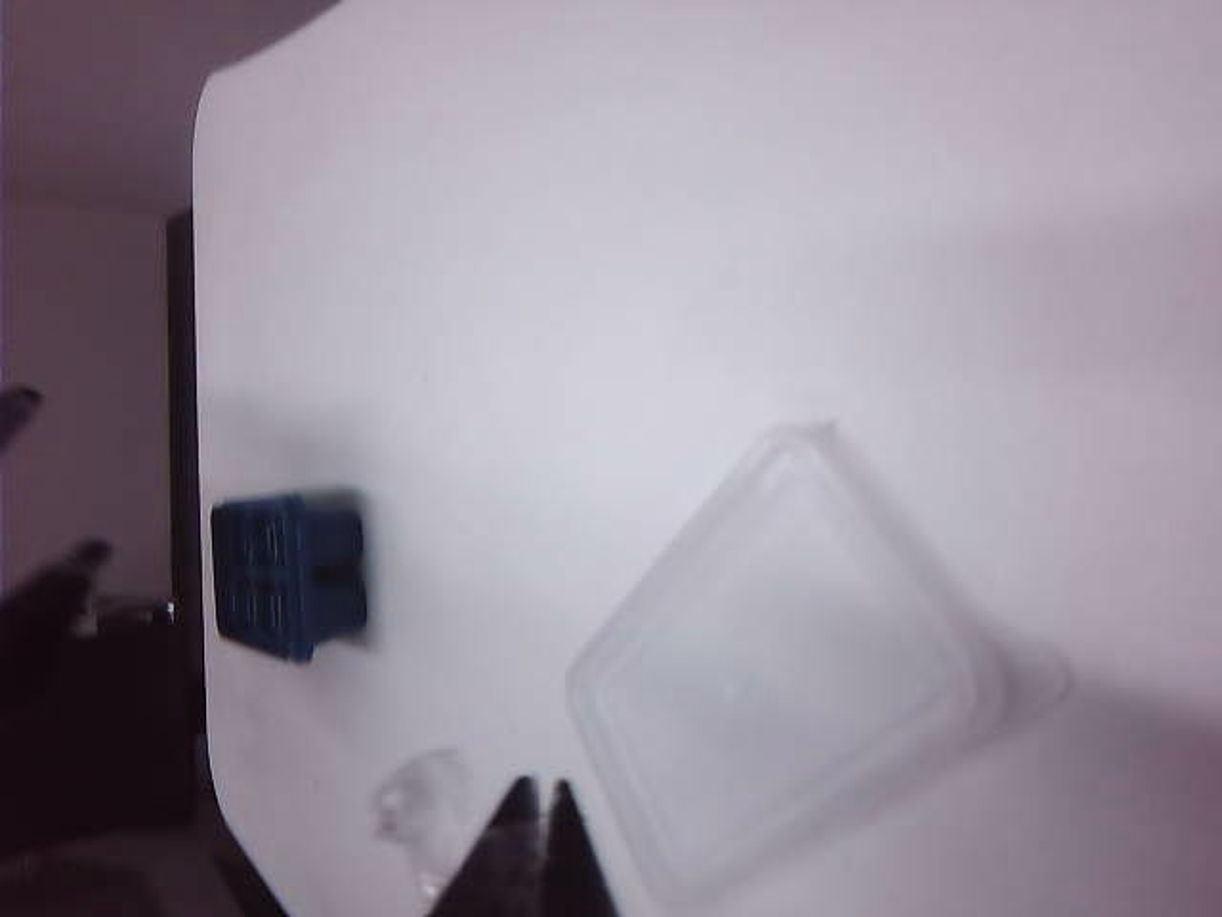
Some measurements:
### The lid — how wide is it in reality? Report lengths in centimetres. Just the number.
7.3

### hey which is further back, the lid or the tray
tray

